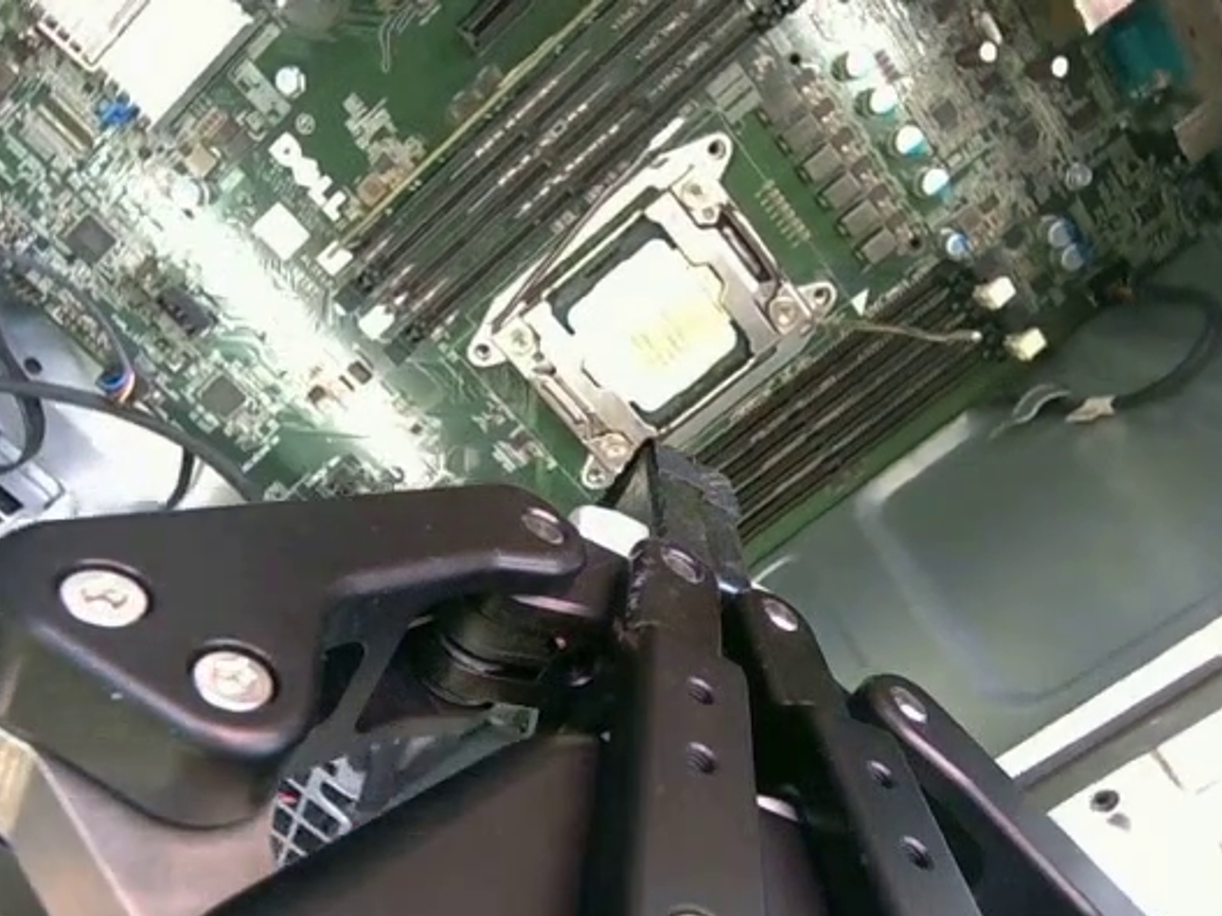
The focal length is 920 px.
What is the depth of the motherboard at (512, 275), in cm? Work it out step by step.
Physical size ≈ 34.2 cm
Edge pixels: (63, 275), (1142, 275)
Size in pixels = 1142 - 63 = 1079 px
Depth = focal length × physical size / size in pixels = 920 × 34.2 / 1079 = 29.2 cm
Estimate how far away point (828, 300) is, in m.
0.30
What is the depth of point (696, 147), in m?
0.27
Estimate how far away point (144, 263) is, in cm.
28.2
